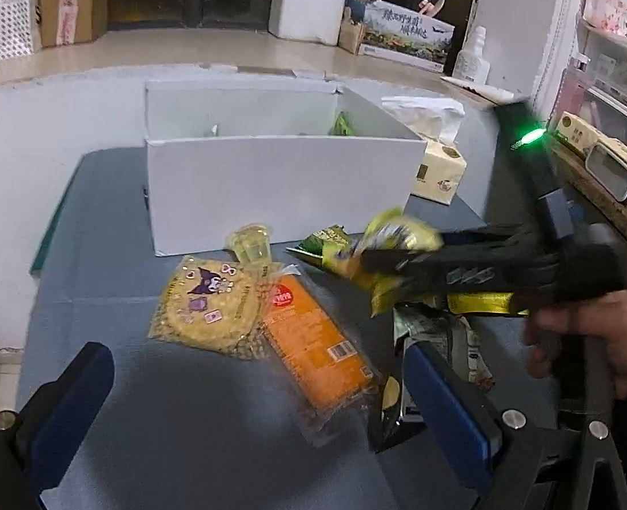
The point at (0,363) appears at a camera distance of 64.8 cm.
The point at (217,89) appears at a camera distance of 41.7 cm.
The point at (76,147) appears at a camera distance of 42.8 cm.
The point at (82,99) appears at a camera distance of 38.6 cm.
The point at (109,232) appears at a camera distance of 32.1 cm.
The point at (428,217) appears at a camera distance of 47.5 cm.
